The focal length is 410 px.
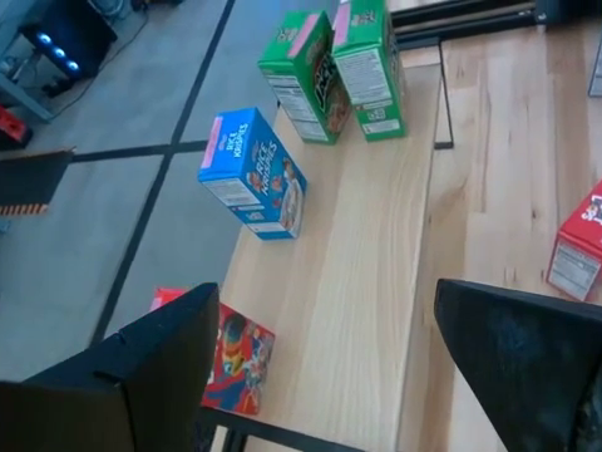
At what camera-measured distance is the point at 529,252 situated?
471mm

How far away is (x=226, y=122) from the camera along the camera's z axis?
0.36 m

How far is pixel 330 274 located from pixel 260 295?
0.247ft

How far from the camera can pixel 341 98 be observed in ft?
1.49

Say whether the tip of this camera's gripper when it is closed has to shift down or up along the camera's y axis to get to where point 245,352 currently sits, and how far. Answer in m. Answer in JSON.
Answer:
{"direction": "down", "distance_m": 0.083}

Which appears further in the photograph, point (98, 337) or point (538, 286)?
point (98, 337)

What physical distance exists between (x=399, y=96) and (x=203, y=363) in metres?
0.37

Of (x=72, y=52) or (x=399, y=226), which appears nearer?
(x=399, y=226)

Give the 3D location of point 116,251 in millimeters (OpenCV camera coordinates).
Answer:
(-946, 131, 2037)

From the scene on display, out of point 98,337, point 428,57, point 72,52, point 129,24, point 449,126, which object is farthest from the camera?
point 129,24

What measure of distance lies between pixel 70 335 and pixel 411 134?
1.99m

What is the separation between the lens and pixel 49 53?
2840 millimetres

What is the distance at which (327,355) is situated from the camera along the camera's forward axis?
0.35 meters

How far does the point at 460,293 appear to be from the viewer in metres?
0.09

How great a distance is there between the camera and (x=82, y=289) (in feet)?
6.56

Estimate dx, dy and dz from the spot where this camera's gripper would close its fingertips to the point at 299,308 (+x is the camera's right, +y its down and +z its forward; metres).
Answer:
(-0.009, 0.058, 0.275)

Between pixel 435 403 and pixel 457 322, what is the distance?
39.3 centimetres

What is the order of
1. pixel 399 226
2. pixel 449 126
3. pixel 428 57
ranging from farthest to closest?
pixel 428 57 → pixel 449 126 → pixel 399 226

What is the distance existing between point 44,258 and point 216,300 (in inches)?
101.02

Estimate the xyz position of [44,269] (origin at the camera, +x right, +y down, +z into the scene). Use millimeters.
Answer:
(-1419, 239, 2182)

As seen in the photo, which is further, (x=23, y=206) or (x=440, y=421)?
(x=23, y=206)

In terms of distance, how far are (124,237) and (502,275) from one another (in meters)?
1.95

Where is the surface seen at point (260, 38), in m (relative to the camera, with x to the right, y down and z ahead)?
(-0.246, -1.121, 2.422)

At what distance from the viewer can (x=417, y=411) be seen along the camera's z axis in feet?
1.44

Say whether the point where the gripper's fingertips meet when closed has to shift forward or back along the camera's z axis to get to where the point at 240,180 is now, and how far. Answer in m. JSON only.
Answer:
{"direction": "forward", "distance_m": 0.221}

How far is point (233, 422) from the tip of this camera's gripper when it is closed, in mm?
267

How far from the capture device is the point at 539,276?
1.491 ft
